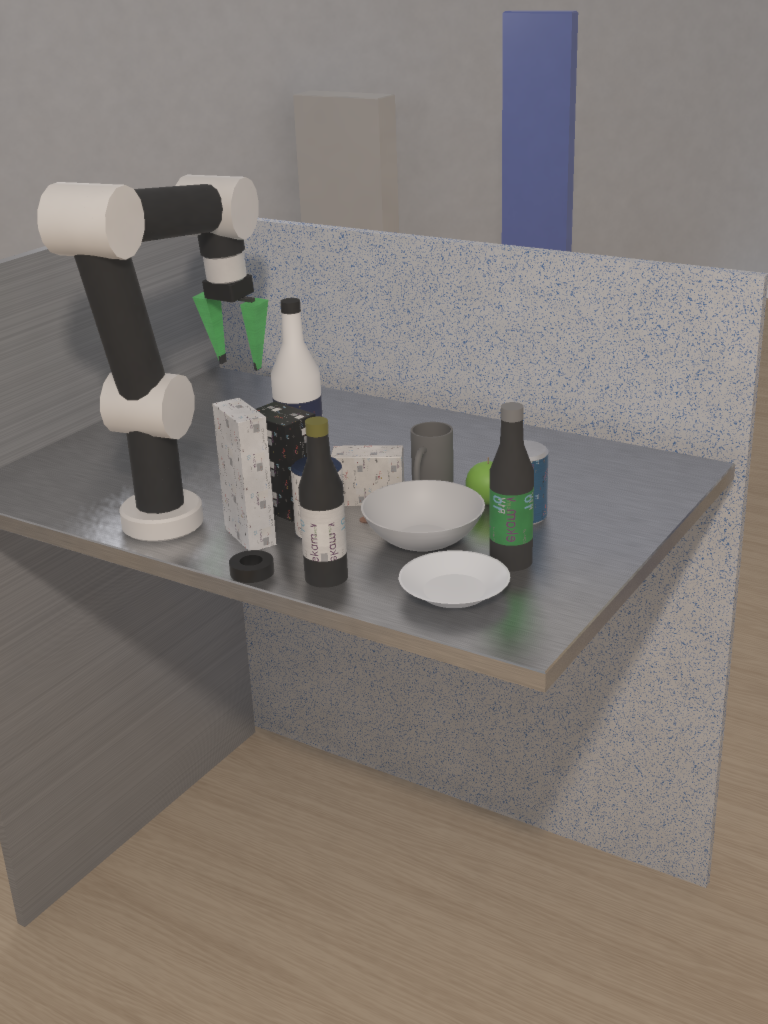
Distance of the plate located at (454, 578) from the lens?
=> About 1.71 m.
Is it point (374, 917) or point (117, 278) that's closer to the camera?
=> Point (117, 278).
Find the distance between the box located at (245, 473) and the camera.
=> About 1.76 m.
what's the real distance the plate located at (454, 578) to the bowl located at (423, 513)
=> About 0.19 m.
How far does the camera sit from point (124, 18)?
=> About 4.71 m.
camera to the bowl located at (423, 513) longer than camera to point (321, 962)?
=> No.
